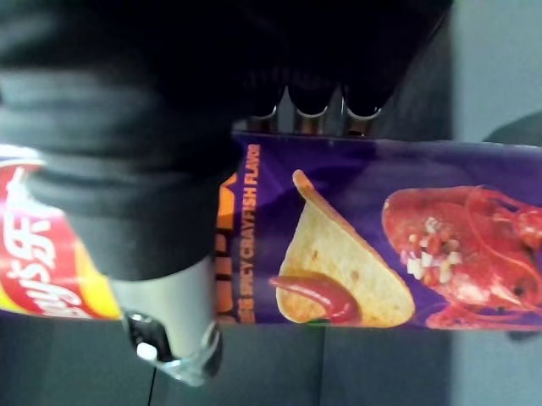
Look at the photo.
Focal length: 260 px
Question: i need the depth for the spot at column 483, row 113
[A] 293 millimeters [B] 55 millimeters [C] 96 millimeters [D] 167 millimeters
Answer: [D]

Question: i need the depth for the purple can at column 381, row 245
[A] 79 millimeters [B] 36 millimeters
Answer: [A]

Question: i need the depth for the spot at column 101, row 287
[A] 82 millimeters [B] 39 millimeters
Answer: [A]

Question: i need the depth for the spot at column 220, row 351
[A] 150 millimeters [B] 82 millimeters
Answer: [B]

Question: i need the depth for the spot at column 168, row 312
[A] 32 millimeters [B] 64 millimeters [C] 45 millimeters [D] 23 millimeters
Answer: [B]

